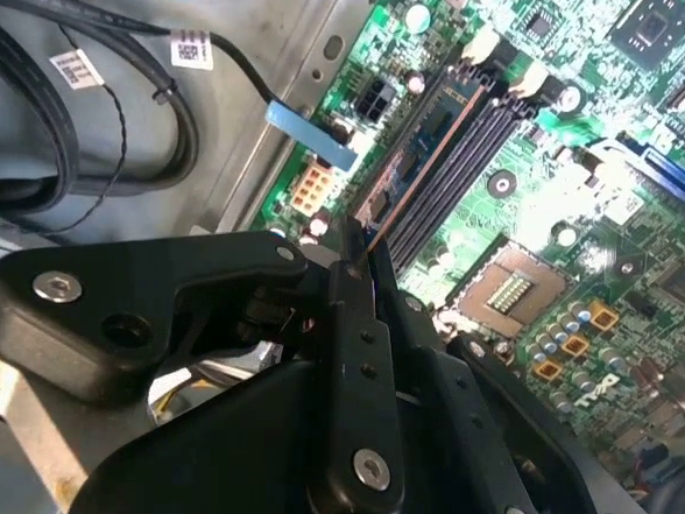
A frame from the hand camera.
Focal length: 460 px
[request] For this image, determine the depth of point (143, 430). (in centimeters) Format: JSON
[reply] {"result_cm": 6.7}
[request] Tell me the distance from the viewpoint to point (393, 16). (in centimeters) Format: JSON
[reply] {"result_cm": 16.0}
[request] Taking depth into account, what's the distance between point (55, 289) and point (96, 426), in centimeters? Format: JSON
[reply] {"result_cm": 2.1}
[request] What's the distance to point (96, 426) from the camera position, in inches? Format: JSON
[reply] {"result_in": 2.5}
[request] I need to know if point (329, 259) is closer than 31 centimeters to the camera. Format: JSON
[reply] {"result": true}
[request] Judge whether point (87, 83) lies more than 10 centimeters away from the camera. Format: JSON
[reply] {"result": true}
